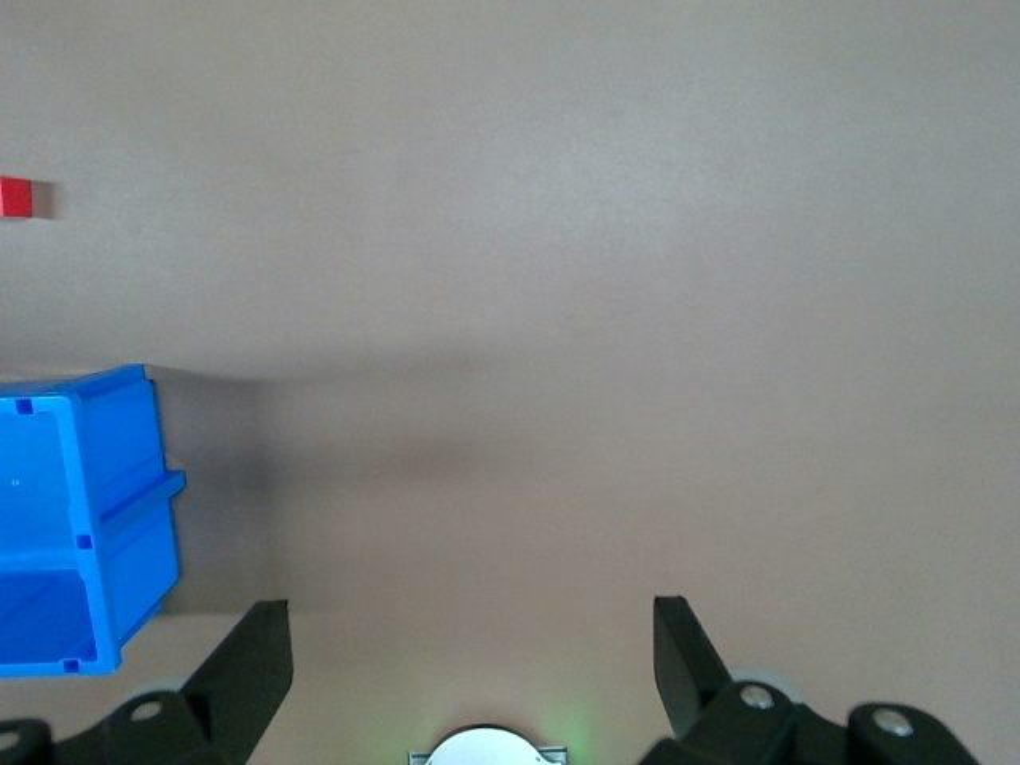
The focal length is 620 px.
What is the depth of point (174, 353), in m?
0.624
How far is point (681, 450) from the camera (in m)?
0.647
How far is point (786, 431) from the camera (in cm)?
64.4
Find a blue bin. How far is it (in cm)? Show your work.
Pixel: (74, 525)
Endpoints: (92, 376), (92, 674)
Apparent size = 674 - 376 = 298 px
Real size ≈ 25.6 cm
Distance from the camera = focal length · real size / apparent size = 620 · 25.6 / 298 = 53.3 cm
